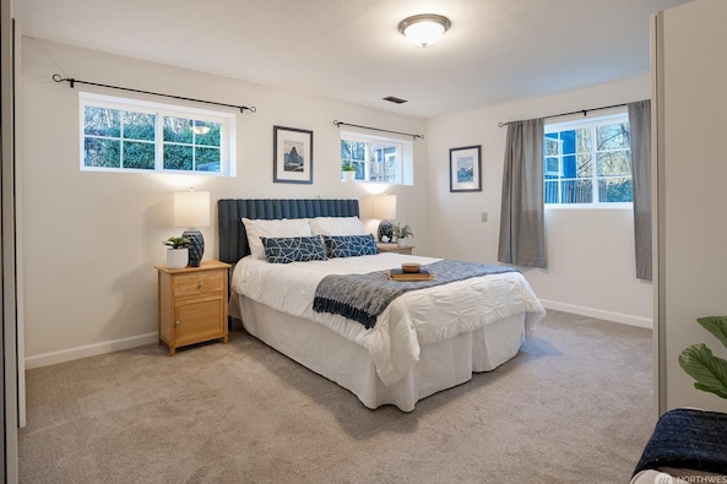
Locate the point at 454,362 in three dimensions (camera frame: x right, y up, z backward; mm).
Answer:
(598, -795, -2679)

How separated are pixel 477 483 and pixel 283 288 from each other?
6.06 feet

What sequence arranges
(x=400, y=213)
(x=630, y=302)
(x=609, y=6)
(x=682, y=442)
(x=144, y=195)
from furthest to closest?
(x=400, y=213) → (x=630, y=302) → (x=144, y=195) → (x=609, y=6) → (x=682, y=442)

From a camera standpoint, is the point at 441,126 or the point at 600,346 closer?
the point at 600,346

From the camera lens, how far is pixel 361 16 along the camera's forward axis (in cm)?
269

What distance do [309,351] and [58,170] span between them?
238cm

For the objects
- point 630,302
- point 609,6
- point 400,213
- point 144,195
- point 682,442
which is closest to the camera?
point 682,442

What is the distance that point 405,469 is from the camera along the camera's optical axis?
1.81 m

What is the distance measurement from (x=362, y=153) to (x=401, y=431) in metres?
3.90

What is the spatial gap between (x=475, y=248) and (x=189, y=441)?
4246 millimetres

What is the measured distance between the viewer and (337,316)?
8.36ft

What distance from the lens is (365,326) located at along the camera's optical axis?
232cm

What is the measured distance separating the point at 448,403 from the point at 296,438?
0.95 metres

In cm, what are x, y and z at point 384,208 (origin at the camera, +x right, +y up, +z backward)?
(25, 41, -492)

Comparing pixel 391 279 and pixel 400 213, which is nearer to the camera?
pixel 391 279

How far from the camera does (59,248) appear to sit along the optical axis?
3.07 metres

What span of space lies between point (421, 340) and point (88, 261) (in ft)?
8.94

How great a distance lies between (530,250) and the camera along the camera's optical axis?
478cm

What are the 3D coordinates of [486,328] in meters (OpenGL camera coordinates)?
(0.88, -0.63, -2.92)

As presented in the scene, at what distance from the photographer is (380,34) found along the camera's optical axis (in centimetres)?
298

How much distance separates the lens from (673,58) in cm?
171

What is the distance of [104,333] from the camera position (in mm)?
3292

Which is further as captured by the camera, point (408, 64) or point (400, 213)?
point (400, 213)
